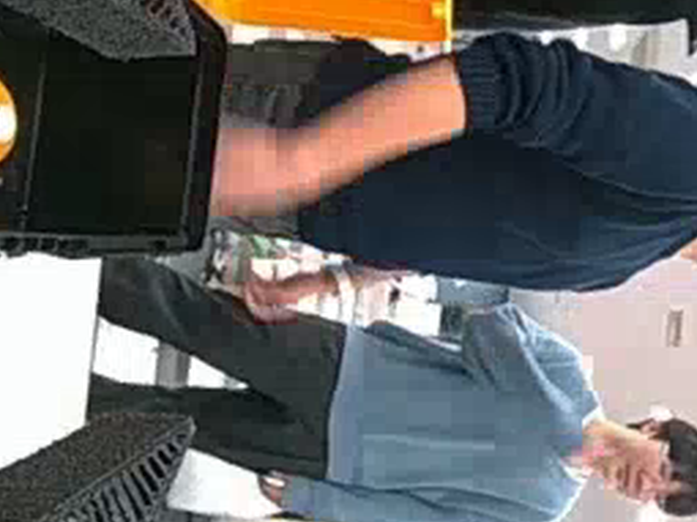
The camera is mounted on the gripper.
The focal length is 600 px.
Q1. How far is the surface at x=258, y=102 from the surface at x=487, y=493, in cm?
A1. 102.7 centimeters.

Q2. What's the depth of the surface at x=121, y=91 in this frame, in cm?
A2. 48.5 centimeters.

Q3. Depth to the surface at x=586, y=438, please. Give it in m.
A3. 1.326 meters.

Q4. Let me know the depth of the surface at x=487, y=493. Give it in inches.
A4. 54.3 inches.

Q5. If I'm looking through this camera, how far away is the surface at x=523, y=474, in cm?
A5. 136.2 centimeters.

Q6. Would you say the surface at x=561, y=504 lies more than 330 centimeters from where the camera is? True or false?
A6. False.

